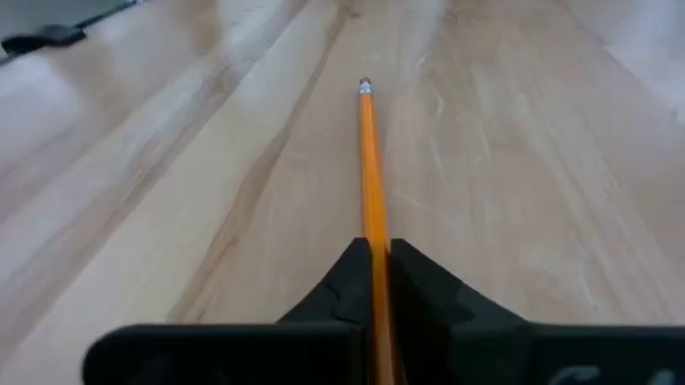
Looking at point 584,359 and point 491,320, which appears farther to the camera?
point 491,320

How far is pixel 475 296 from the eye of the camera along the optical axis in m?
0.07

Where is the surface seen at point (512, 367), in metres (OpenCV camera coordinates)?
(0.019, 0.020, 0.040)

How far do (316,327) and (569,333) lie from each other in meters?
0.03

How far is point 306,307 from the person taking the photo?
0.210ft

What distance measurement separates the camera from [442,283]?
0.241 feet

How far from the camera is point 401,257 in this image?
0.297ft

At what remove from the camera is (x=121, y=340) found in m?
0.04

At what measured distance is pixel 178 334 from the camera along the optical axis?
35mm

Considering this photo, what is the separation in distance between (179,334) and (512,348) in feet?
0.12

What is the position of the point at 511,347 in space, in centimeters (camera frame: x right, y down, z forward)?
(1.9, 1.8, 4.0)

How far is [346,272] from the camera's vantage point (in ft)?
0.26

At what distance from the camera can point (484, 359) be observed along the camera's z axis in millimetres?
46

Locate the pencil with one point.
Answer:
(368, 160)
